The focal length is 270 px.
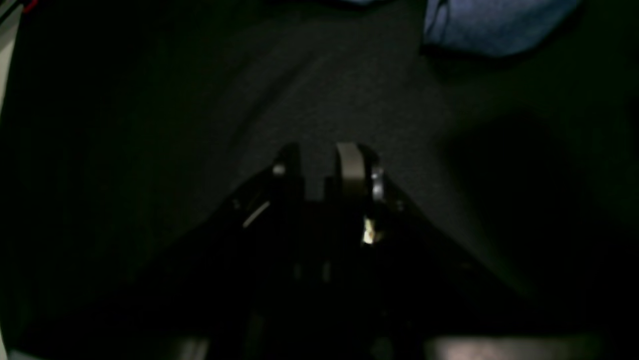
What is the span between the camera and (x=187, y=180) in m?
0.23

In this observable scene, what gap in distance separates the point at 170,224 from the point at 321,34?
0.20 m

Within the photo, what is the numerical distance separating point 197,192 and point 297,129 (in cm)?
9.6

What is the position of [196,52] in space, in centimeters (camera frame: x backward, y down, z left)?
(-26.5, -12.3, 11.8)

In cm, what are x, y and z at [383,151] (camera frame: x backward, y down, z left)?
(-19.4, -2.0, -4.6)

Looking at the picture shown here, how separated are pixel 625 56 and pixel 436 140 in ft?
0.43

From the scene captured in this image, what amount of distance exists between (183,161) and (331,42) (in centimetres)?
16.1

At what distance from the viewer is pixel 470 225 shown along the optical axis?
0.17m

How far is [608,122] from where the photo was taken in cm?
16.2

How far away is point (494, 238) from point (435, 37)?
0.473ft

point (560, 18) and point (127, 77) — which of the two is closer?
point (560, 18)

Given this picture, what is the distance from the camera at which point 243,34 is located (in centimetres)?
25.6

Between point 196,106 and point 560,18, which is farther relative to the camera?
point 196,106

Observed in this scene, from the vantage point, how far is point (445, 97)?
19.2 cm

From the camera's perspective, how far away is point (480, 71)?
19.0 centimetres

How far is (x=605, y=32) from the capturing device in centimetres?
17.5

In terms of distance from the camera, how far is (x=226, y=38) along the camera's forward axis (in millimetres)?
260

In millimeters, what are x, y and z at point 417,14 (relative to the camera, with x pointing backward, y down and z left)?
(-214, -130, -78)

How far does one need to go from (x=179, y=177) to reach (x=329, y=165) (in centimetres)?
13.0

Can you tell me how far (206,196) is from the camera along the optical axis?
0.22 m
